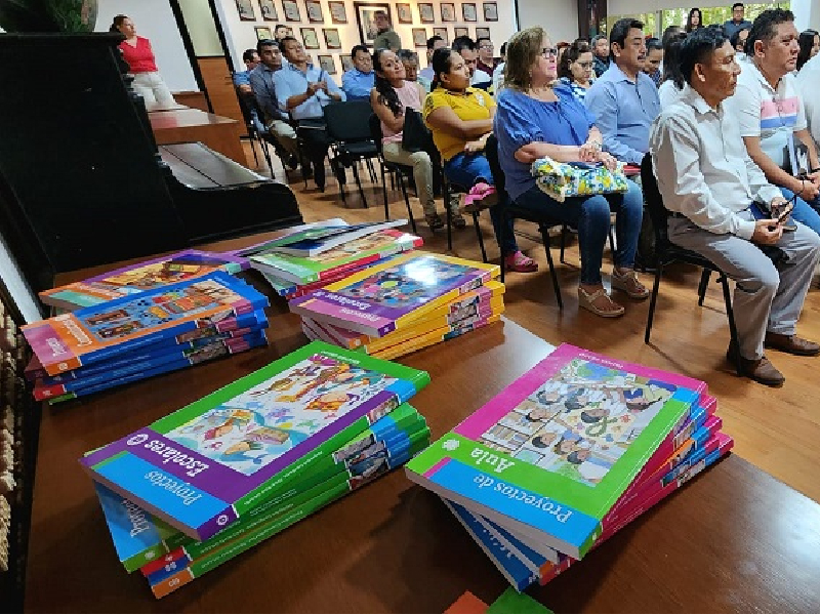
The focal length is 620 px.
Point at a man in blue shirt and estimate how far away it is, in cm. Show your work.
Position in the image: (306, 101)
Edges: (290, 36), (323, 190)
Apparent size = √((323 − 290)² + (190 − 36)²) = 157 px
Real size ≈ 121.7 cm
Depth = focal length × real size ÷ apparent size = 620 × 121.7 ÷ 157 = 480.6 cm
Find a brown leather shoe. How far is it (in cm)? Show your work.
Position in the image: (756, 369)
Edges: (726, 353), (784, 381)
Apparent size = √((784 − 726)² + (381 − 353)²) = 64 px
Real size ≈ 19.7 cm
Depth = focal length × real size ÷ apparent size = 620 × 19.7 ÷ 64 = 190.8 cm
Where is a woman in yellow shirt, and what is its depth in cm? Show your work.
Position in the image: (467, 141)
Edges: (437, 49), (515, 271)
Apparent size = √((515 − 437)² + (271 − 49)²) = 235 px
Real size ≈ 112.3 cm
Depth = focal length × real size ÷ apparent size = 620 × 112.3 ÷ 235 = 296.3 cm
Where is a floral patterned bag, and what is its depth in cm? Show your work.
Position in the image: (577, 178)
Edges: (533, 175), (626, 183)
Apparent size = √((626 − 533)² + (183 − 175)²) = 93 px
Real size ≈ 33.0 cm
Depth = focal length × real size ÷ apparent size = 620 × 33.0 ÷ 93 = 220.0 cm
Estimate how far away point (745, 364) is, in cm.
192.1
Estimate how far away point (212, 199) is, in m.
1.627
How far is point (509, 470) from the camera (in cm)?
84.3
